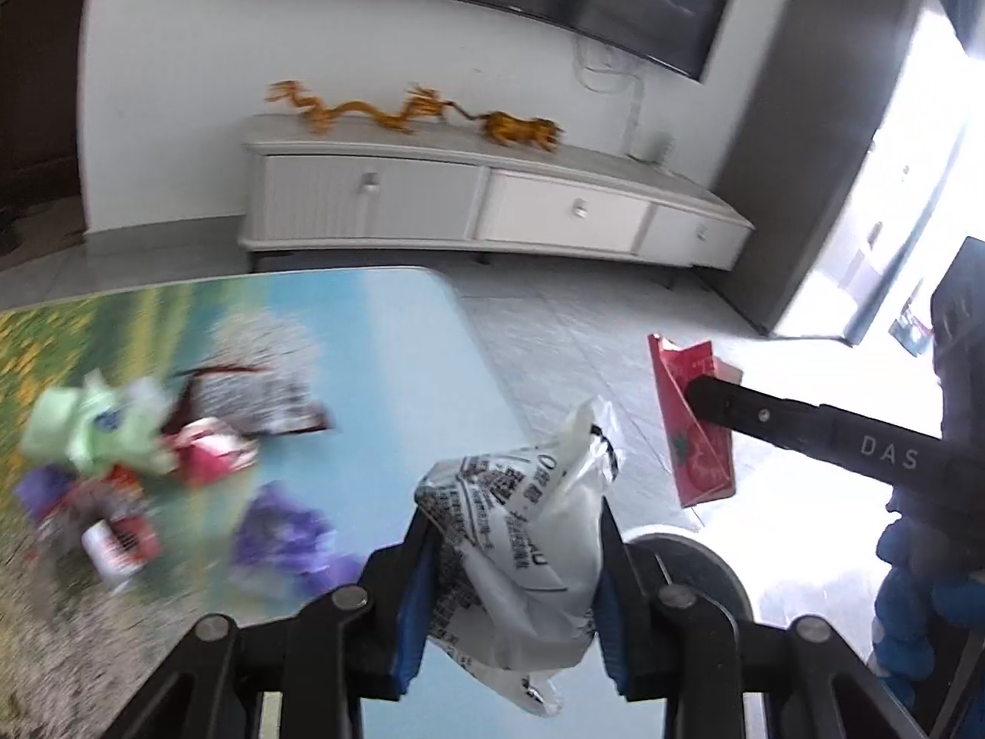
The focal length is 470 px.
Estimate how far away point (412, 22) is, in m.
1.011
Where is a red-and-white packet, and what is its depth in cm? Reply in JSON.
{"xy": [700, 479], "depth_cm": 17.7}
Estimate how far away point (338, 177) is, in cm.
102.1
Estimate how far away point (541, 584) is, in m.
0.094
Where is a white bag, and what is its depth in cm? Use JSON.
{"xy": [518, 517], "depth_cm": 9.8}
